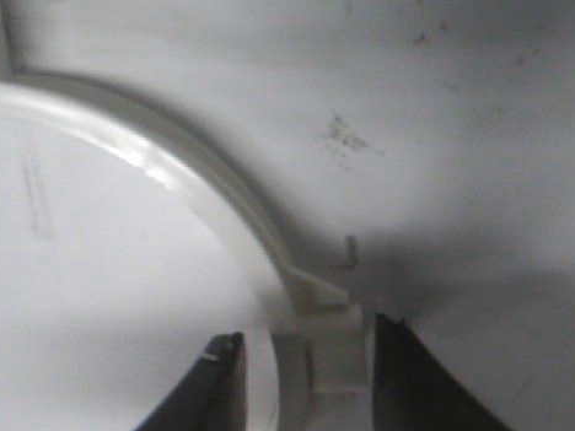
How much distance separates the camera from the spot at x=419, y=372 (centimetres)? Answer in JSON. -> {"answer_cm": 9.3}
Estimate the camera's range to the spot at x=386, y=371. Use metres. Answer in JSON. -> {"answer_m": 0.101}
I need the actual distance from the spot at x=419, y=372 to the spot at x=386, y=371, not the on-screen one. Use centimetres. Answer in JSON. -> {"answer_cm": 0.9}
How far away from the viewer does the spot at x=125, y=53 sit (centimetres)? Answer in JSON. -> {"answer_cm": 12.2}
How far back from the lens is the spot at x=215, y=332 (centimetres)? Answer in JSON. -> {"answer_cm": 13.7}
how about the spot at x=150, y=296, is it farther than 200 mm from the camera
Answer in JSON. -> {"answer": false}
